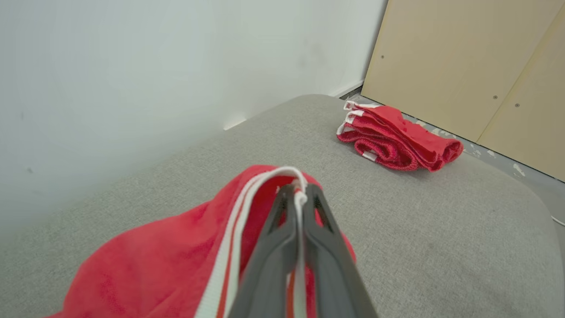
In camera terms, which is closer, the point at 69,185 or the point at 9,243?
the point at 9,243

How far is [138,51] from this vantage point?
1.578 feet

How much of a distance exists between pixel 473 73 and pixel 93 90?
1.29 meters

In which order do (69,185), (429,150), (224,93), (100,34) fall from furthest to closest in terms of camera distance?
(224,93)
(69,185)
(100,34)
(429,150)

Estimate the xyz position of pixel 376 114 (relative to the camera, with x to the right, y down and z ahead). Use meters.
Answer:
(0.130, -0.062, 0.368)

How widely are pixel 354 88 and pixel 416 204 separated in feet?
3.60

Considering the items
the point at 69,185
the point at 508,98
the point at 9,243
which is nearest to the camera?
the point at 9,243

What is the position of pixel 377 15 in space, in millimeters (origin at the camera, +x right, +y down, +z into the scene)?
(406, -613, 1114)

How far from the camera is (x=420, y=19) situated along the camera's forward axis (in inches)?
42.01

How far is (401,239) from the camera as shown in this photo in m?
0.28

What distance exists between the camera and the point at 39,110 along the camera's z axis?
41.2cm

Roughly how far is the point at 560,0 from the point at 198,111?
1.23 metres

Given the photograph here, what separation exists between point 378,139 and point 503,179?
229 mm

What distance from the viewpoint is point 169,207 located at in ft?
0.94

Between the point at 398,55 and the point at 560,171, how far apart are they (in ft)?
2.81

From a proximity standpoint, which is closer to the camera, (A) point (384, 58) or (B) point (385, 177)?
(B) point (385, 177)

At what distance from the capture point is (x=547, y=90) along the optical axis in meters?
0.95

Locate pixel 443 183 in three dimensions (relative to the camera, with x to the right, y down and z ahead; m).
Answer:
(0.224, 0.034, 0.365)

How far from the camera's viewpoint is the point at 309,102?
0.54 m

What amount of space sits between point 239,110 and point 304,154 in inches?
17.38

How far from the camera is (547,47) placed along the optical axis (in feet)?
2.92

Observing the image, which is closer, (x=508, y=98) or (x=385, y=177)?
(x=385, y=177)

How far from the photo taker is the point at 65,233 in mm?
259
